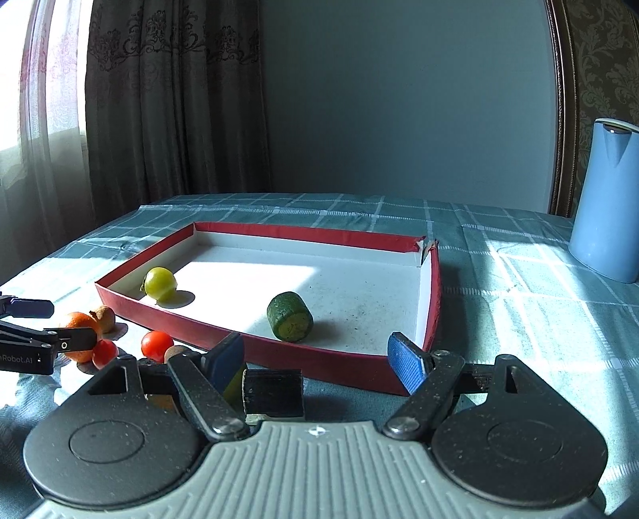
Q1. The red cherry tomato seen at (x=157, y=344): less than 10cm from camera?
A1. No.

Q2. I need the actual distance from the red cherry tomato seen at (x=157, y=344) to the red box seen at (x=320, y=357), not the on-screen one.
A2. Approx. 12.5cm.

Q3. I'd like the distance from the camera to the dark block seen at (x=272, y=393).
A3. Approx. 14.8cm.

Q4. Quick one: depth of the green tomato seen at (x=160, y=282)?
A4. Approx. 26.7cm.

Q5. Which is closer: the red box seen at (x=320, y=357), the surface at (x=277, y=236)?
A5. The red box seen at (x=320, y=357).

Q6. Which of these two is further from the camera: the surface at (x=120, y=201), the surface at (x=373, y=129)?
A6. The surface at (x=373, y=129).

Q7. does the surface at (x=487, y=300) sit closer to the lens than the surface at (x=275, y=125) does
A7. Yes.

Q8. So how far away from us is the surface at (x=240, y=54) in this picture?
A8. Approx. 106.9cm.

